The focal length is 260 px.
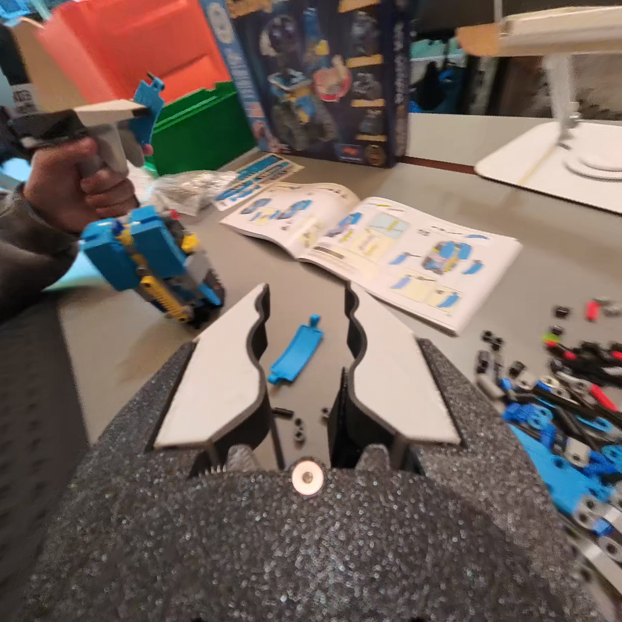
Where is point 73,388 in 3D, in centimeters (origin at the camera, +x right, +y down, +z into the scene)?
(-23.2, 7.5, 25.4)

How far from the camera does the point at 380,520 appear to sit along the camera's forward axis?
4.6 cm

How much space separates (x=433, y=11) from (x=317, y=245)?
0.908 feet

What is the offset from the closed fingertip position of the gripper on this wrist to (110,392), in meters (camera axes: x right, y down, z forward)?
(-0.190, 0.093, 0.096)

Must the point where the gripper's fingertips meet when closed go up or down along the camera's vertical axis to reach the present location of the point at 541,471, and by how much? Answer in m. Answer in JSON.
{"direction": "down", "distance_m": 0.101}

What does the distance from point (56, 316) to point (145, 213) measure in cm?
25.5

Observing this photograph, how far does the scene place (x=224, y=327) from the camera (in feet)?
0.324

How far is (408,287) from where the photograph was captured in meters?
0.244

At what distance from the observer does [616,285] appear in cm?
20.2

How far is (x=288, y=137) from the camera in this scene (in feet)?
1.580

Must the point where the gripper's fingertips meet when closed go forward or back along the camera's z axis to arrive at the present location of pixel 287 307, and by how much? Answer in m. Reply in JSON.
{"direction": "forward", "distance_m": 0.115}

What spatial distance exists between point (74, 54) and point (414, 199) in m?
0.809

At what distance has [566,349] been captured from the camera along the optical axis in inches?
6.94

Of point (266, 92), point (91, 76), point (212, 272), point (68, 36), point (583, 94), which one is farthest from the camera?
point (583, 94)

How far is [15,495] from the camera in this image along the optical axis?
18.5 centimetres

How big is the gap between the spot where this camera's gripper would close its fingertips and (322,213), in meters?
0.209

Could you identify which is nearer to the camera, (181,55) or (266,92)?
(266,92)

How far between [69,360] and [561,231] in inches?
20.39

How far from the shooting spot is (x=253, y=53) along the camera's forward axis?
0.400m

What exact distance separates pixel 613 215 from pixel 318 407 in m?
0.327

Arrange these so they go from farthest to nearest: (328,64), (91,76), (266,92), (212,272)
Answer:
(91,76) > (266,92) > (328,64) > (212,272)

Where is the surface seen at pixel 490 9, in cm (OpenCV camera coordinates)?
(16.7, -27.9, 24.2)

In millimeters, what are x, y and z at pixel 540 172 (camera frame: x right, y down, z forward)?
(266, -161, 303)

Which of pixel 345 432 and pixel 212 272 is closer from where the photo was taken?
pixel 345 432

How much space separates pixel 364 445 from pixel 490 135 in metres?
0.504

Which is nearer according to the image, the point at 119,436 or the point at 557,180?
the point at 119,436

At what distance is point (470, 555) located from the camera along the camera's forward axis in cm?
4.2
